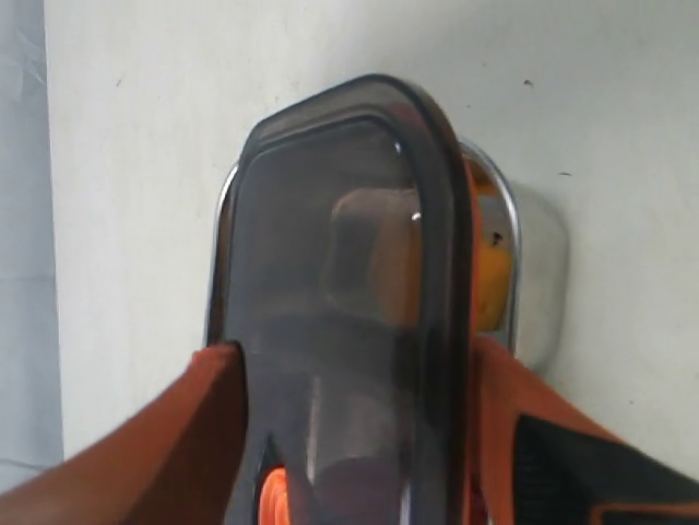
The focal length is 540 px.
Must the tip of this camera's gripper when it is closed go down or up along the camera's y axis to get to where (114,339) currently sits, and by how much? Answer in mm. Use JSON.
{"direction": "down", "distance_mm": 53}

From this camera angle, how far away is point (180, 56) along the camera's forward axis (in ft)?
1.296

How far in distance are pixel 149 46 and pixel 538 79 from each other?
1.114 feet

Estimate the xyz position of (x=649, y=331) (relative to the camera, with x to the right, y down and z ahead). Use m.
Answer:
(0.096, 0.030, 0.173)

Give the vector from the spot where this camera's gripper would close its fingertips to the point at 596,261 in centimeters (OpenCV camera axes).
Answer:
(8.3, -2.4, 6.5)

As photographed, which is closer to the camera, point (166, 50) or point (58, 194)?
point (166, 50)

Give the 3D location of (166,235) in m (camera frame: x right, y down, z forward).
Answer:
(-0.135, -0.002, 0.400)

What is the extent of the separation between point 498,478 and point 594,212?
0.118 meters

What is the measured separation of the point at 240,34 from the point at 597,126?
9.27 inches

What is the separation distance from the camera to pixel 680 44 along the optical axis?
0.169 metres

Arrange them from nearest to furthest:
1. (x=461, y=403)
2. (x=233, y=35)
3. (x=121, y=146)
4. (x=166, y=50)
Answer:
(x=461, y=403)
(x=233, y=35)
(x=166, y=50)
(x=121, y=146)

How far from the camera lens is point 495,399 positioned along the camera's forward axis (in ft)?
0.320

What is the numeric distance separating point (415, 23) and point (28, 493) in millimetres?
229

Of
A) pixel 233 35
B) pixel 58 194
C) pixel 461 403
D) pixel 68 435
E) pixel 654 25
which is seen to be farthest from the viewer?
pixel 58 194

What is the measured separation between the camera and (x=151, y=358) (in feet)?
1.337

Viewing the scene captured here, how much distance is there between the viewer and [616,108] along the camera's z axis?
7.14 inches

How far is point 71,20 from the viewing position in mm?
569

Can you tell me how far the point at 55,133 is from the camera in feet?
1.939

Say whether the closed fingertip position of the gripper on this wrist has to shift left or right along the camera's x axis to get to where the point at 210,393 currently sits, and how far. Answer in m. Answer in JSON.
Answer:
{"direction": "left", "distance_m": 0.025}

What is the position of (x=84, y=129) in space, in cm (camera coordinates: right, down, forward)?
(-25.7, -10.6, 52.9)

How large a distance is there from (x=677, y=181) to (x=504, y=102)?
0.225ft

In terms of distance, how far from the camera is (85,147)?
0.524 meters

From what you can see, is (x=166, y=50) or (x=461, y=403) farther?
(x=166, y=50)

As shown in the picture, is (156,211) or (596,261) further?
(156,211)

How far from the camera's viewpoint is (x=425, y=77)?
0.779 ft

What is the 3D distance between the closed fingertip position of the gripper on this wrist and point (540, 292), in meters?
0.102
